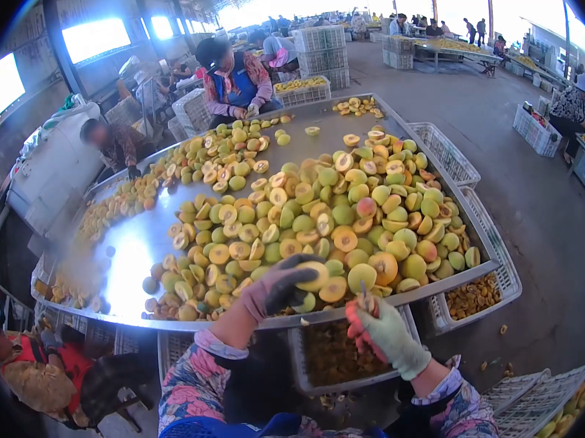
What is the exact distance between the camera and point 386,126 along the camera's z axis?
91.1 centimetres

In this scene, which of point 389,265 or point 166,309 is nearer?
point 389,265

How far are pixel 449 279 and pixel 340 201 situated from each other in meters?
0.378

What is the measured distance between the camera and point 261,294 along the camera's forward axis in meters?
0.344

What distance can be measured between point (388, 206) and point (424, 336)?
0.598 metres

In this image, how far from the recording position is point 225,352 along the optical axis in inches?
11.71

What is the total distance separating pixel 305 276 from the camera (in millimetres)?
356

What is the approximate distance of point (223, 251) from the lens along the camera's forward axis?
61.4 centimetres

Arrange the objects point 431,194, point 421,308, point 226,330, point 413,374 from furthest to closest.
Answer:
point 421,308
point 431,194
point 226,330
point 413,374

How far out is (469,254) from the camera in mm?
427

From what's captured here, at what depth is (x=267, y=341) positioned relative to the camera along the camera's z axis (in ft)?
2.465

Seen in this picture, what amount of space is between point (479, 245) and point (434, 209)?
171mm

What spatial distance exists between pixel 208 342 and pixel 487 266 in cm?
63.0

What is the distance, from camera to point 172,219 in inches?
34.73

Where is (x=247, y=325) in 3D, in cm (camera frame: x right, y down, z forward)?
(-7.4, 17.3, 33.2)

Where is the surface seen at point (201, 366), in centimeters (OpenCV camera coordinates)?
(-14.7, 23.6, 27.8)

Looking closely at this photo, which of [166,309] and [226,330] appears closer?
[226,330]

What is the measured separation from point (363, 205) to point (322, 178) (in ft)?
0.526

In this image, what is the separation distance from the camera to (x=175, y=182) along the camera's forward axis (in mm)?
1024

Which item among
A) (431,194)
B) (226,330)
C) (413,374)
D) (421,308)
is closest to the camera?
(413,374)

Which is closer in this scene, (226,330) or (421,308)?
(226,330)

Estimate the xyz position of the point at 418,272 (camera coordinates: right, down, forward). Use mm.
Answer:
(279, 121, 433)

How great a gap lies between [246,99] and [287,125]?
0.379m
